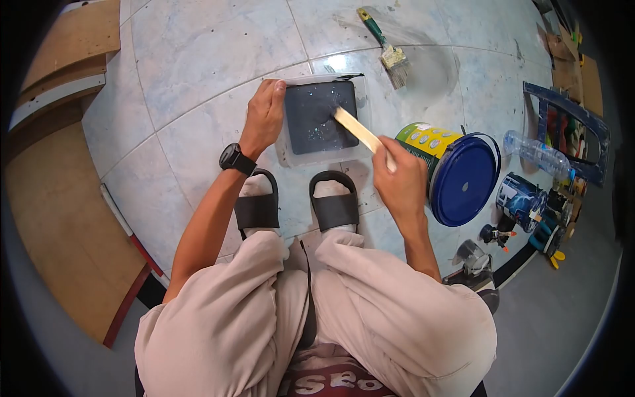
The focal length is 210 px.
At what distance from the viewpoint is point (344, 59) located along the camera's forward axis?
359 millimetres

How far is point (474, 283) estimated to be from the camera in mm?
633

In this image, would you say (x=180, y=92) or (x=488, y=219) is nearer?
(x=180, y=92)

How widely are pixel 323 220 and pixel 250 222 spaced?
166 millimetres

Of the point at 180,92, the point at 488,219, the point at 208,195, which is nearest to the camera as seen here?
the point at 208,195

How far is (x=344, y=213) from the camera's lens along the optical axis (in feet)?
1.52

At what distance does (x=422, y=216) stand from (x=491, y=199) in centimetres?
61.6

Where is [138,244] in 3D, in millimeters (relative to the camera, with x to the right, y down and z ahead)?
(-599, 162, 477)

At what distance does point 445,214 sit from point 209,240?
1.356ft

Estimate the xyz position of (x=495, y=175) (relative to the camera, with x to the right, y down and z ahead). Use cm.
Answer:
(37.4, -4.5, 30.4)

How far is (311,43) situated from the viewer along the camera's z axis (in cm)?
33.6

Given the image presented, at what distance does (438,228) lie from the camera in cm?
60.8

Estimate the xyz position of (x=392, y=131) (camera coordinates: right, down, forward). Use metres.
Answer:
(0.179, -0.153, 0.440)

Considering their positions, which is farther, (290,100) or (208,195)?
(290,100)

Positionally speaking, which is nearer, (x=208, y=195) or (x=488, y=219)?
(x=208, y=195)

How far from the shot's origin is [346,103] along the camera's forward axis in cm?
38.1

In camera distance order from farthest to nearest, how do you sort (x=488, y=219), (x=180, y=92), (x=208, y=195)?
(x=488, y=219)
(x=180, y=92)
(x=208, y=195)

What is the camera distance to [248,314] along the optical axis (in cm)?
17.2

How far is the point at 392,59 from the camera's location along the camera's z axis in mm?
349

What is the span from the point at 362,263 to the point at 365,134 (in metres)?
0.21

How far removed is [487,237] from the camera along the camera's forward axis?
630 mm

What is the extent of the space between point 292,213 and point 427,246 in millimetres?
321

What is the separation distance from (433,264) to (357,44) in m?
0.46
